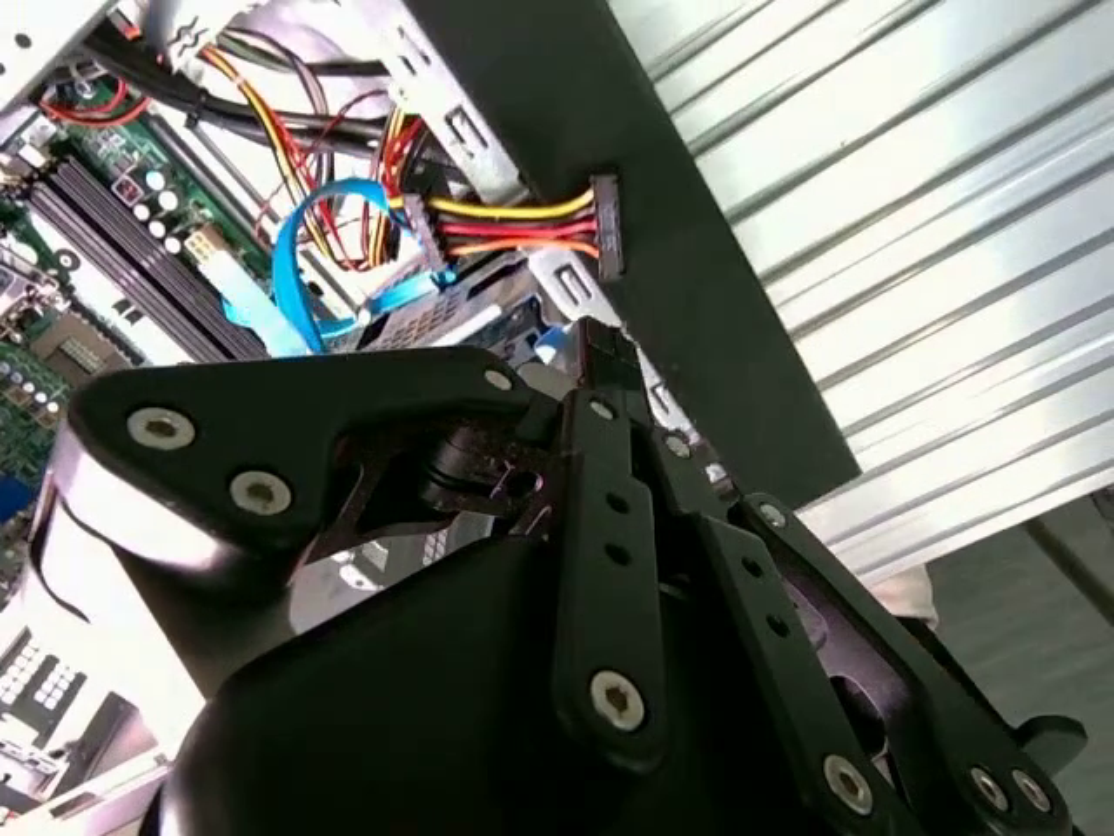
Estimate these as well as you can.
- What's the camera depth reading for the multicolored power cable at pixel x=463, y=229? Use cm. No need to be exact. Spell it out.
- Seventeen centimetres.
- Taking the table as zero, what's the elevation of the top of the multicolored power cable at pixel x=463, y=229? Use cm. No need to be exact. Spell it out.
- Eighteen centimetres.
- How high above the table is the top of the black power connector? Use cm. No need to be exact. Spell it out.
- Nineteen centimetres.
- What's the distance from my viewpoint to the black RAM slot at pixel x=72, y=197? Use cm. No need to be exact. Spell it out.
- Thirty-one centimetres.
